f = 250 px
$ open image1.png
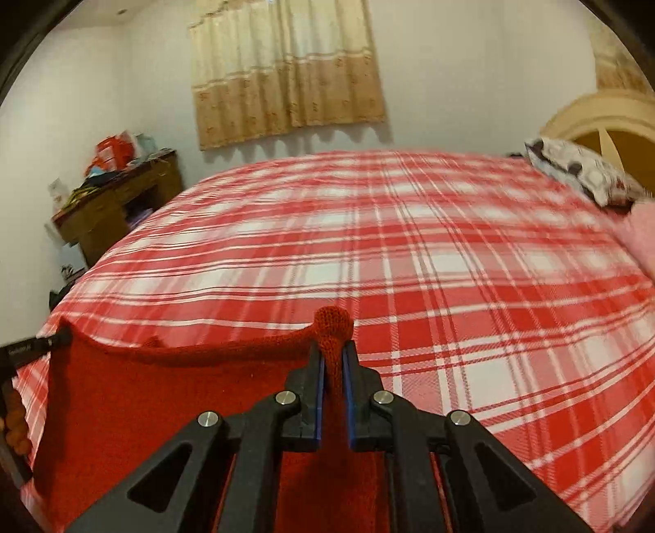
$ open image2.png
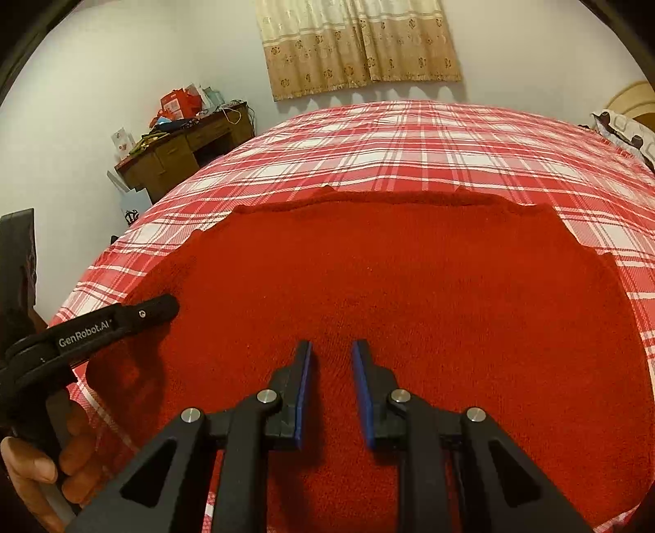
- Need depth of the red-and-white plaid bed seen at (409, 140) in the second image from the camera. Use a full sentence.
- The camera is separated from the red-and-white plaid bed seen at (409, 140) in the second image by 38.6 centimeters.
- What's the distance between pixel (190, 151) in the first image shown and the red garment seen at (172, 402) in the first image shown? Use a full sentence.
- The distance from pixel (190, 151) in the first image shown to the red garment seen at (172, 402) in the first image shown is 230.2 centimeters.
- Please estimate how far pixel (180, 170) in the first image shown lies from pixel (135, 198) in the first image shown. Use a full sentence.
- The vector from pixel (180, 170) in the first image shown to pixel (135, 198) in the first image shown has a length of 55.8 centimeters.
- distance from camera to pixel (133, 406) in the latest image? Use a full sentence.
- Looking through the camera, pixel (133, 406) in the latest image is about 11.1 centimeters away.
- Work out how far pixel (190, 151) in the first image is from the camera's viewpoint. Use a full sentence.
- In camera coordinates, pixel (190, 151) in the first image has a depth of 176.5 centimeters.
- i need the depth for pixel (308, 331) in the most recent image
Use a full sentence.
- The distance between the lens and pixel (308, 331) in the most recent image is 13.5 centimeters.
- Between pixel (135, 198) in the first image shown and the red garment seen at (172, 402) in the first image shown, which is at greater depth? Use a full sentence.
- Between pixel (135, 198) in the first image shown and the red garment seen at (172, 402) in the first image shown, the more distant from the lens is pixel (135, 198) in the first image shown.
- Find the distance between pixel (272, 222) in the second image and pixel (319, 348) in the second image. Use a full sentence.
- The 3D distance between pixel (272, 222) in the second image and pixel (319, 348) in the second image comes to 14.9 centimeters.
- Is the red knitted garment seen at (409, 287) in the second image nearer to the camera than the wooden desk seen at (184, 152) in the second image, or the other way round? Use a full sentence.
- When the wooden desk seen at (184, 152) in the second image and the red knitted garment seen at (409, 287) in the second image are compared by distance to the camera, the closer is the red knitted garment.
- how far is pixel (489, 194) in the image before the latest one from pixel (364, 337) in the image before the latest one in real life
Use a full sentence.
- Pixel (489, 194) in the image before the latest one lies at a distance from pixel (364, 337) in the image before the latest one of about 51.0 centimeters.
